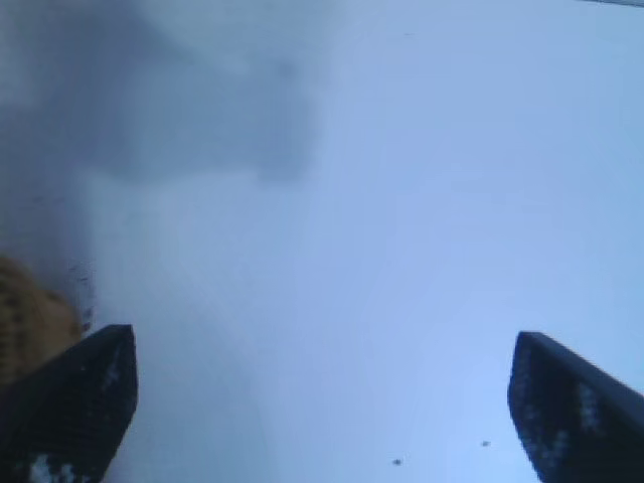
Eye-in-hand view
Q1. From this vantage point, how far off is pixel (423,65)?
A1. 27.1 cm

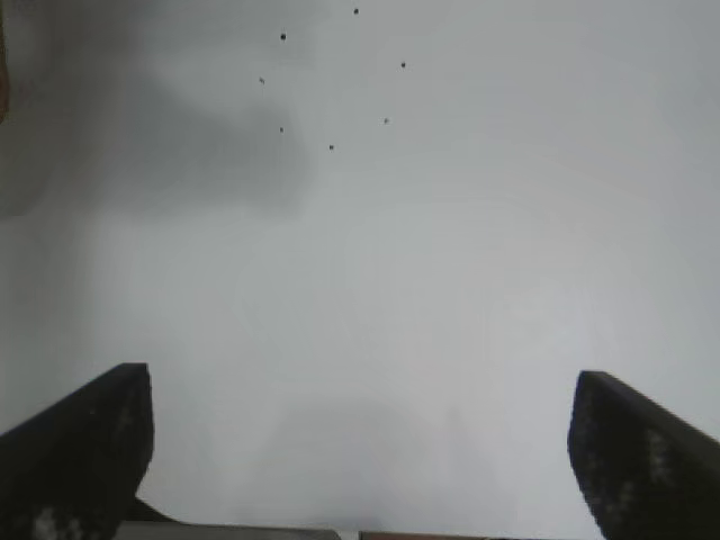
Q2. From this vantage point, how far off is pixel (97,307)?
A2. 35.9 cm

